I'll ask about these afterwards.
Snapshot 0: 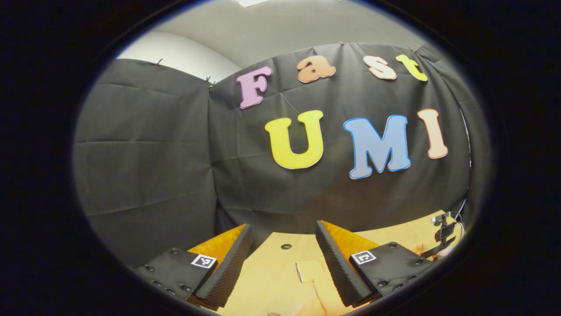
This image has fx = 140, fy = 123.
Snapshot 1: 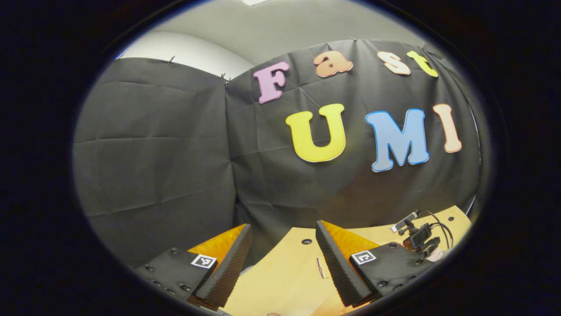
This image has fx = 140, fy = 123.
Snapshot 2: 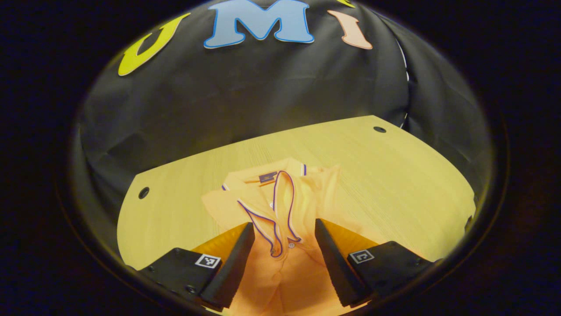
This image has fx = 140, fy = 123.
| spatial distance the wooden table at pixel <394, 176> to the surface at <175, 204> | 0.541 metres |
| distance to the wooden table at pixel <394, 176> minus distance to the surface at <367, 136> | -0.150 metres |
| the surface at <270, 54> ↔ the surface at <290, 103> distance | 0.209 metres |
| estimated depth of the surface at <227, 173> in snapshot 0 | 0.973 metres |
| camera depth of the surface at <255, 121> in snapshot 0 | 0.909 metres |
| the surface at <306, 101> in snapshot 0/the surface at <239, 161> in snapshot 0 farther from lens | the surface at <239, 161> in snapshot 0 |
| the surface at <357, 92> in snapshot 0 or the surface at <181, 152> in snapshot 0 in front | the surface at <357, 92> in snapshot 0 |
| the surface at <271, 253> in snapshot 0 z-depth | 0.577 metres |
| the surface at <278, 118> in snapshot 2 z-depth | 0.479 metres |
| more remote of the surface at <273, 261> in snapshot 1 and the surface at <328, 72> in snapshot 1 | the surface at <328, 72> in snapshot 1 |
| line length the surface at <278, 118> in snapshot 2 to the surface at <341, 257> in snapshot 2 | 0.482 metres |
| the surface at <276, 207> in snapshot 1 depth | 0.887 metres |
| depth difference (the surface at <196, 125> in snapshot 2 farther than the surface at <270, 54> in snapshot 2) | 0.072 metres |
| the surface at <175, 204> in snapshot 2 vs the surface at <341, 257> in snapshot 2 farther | the surface at <175, 204> in snapshot 2 |
